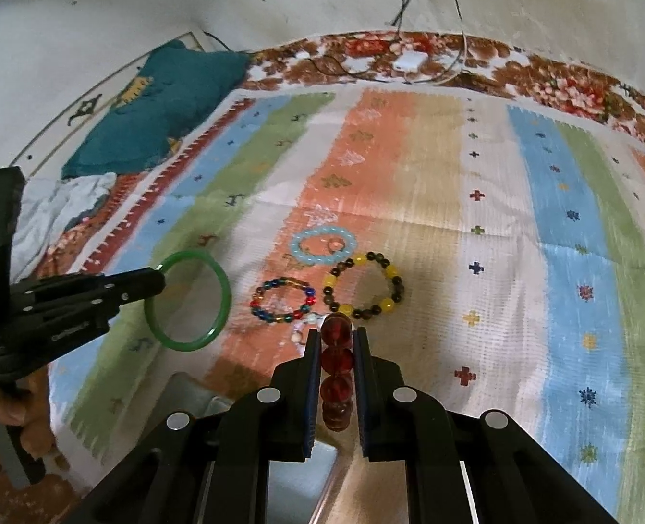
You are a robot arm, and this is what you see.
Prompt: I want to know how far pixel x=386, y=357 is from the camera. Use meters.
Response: ~0.246 meters

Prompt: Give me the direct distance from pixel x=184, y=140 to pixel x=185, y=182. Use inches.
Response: ~8.4 inches

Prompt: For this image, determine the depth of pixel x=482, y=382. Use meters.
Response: ~0.210 meters

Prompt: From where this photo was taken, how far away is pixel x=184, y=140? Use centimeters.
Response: ~63.1 centimeters

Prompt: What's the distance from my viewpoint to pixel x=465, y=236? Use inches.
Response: ~12.1 inches

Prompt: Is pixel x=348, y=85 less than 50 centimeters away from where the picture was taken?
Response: no

